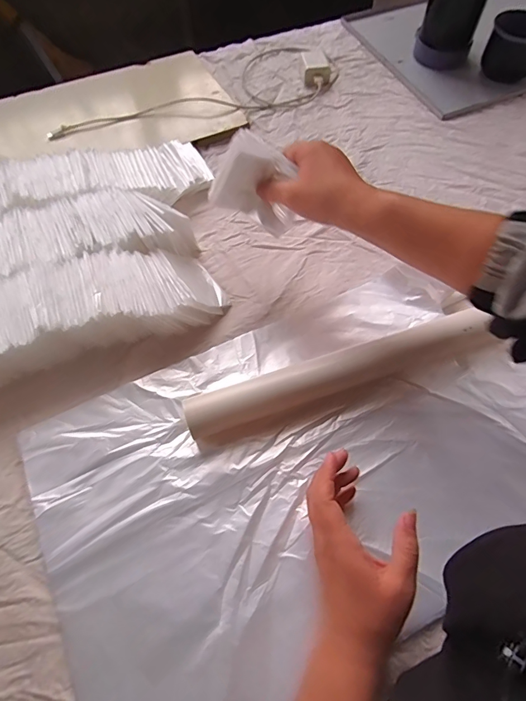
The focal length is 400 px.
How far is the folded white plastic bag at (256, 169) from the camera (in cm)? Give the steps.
Edges: (213, 180), (293, 220)
Actual span ≈ 9.0 cm
Span in pixels = √((293 − 213)² + (220 − 180)²) = 89 px
Distance from the camera = focal length × actual span ÷ span in pixels = 400 × 9.0 ÷ 89 = 40.4 cm
